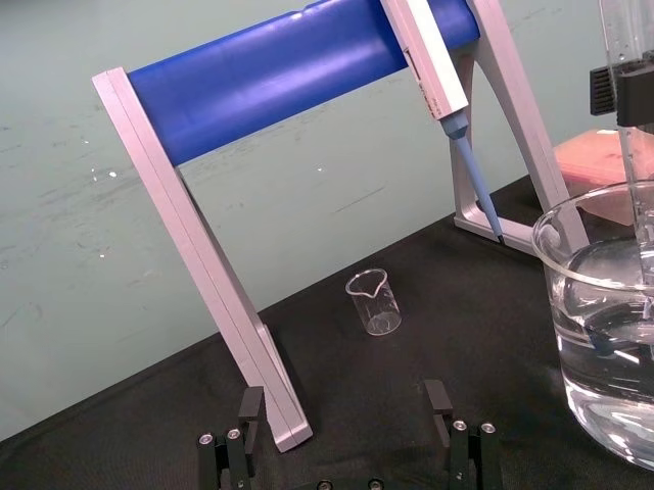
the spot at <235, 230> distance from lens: 68.8 cm.
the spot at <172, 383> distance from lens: 40.1 cm.
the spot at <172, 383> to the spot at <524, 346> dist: 32.3 cm.
